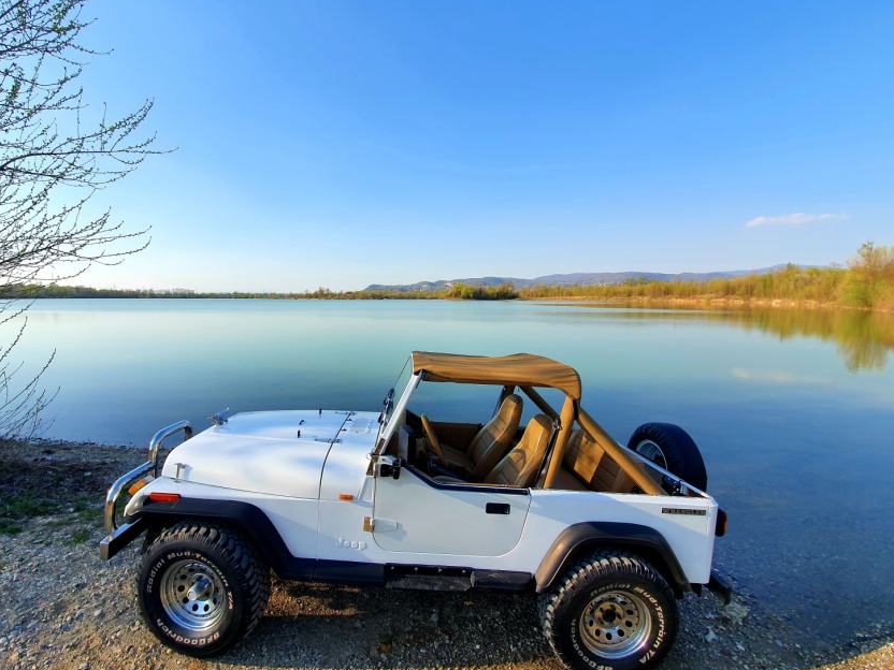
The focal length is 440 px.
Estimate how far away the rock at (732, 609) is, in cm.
322.7
